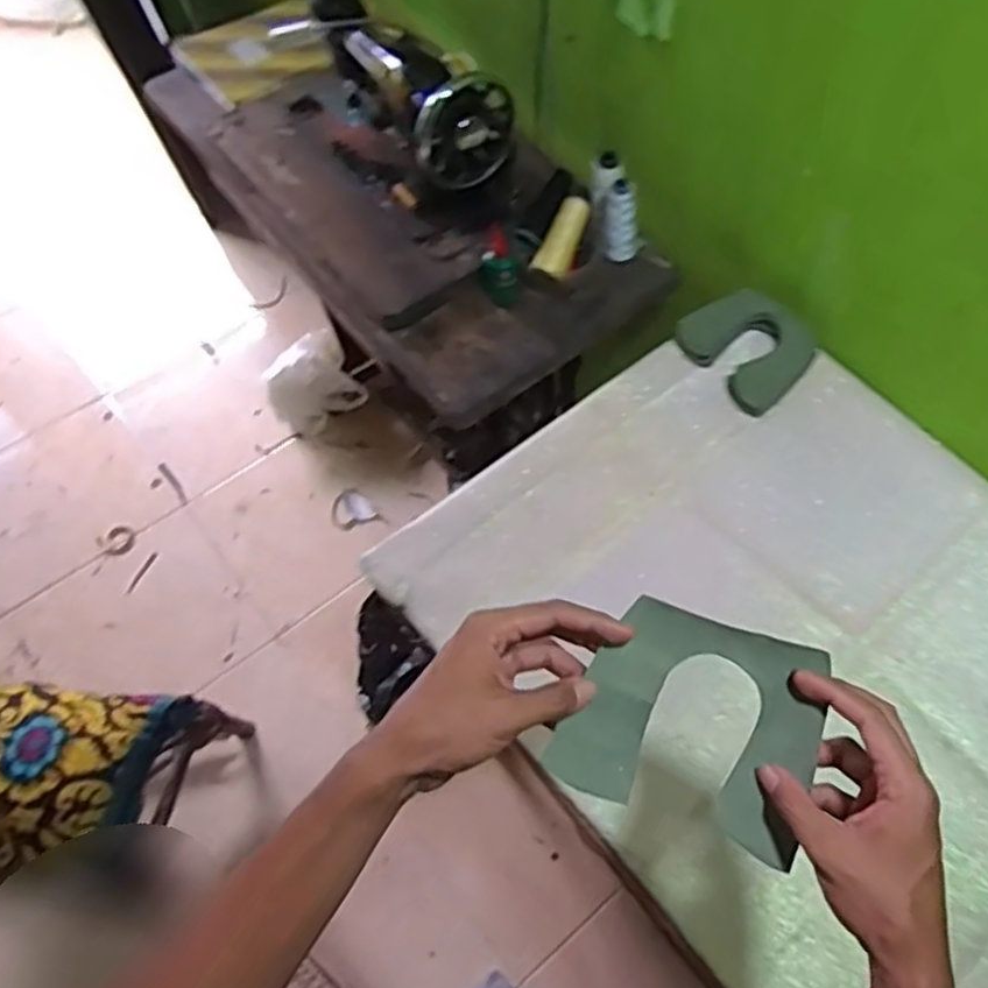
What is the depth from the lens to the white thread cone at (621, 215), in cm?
106.7
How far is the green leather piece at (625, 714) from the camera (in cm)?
46.5
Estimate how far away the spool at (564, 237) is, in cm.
104.9
